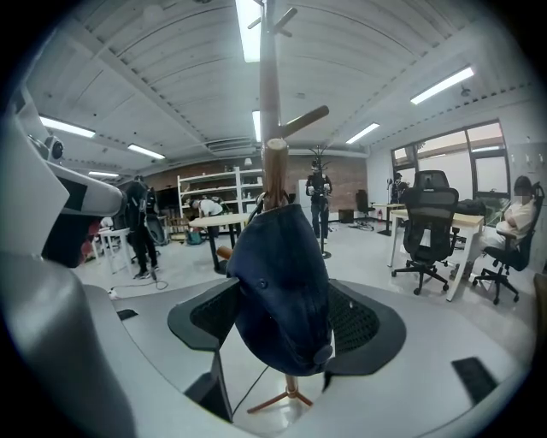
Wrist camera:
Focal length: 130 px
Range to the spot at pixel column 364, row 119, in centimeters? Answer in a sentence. The spot at pixel column 364, row 119 appears at a camera distance of 219.2 cm.
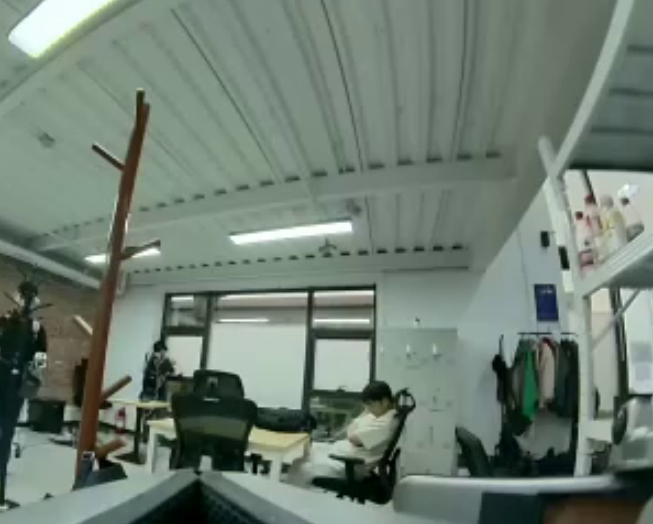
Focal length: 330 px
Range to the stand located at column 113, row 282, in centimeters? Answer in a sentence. The stand located at column 113, row 282 appears at a camera distance of 51.6 cm.
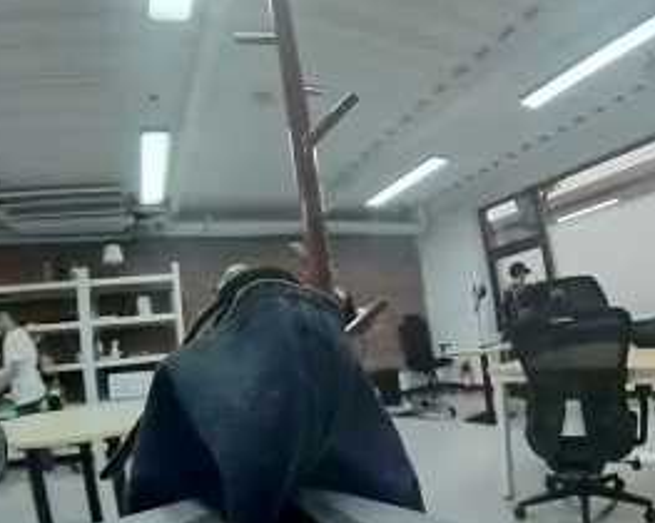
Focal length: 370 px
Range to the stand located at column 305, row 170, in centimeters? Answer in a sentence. The stand located at column 305, row 170 appears at a camera distance of 50.5 cm.
